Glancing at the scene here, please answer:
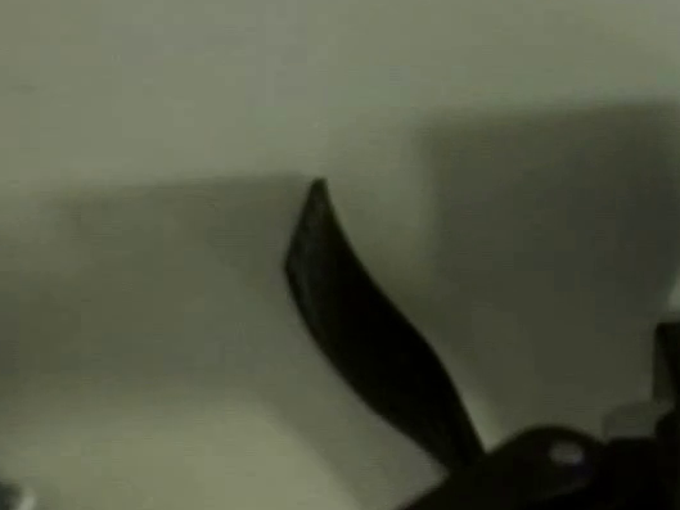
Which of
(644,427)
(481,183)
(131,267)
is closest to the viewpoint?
(644,427)

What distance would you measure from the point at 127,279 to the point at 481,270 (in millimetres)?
61

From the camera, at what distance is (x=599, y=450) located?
4.64 inches

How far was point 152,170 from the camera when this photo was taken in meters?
0.16

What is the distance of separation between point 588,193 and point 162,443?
9.8 centimetres

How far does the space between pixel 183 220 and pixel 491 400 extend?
63mm

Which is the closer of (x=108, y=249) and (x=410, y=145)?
(x=410, y=145)

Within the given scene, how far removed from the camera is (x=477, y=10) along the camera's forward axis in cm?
13.8

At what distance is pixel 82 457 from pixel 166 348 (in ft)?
0.11

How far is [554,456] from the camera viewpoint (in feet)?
0.38

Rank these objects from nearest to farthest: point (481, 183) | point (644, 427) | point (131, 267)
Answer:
point (644, 427)
point (481, 183)
point (131, 267)

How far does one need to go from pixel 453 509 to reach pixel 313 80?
0.234 feet

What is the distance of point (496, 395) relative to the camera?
175mm

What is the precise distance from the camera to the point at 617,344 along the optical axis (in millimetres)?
164

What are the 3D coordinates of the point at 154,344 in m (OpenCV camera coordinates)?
(-0.032, 0.016, 0.181)

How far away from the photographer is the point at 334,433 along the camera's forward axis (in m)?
0.19

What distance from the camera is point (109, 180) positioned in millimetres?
164

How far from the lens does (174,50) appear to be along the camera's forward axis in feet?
0.49

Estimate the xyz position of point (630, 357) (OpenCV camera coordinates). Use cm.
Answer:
(5.2, 1.9, 16.5)

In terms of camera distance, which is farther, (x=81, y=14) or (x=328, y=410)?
(x=328, y=410)

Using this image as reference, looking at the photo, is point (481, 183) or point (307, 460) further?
point (307, 460)

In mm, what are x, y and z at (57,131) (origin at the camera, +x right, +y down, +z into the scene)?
(-43, -19, 161)
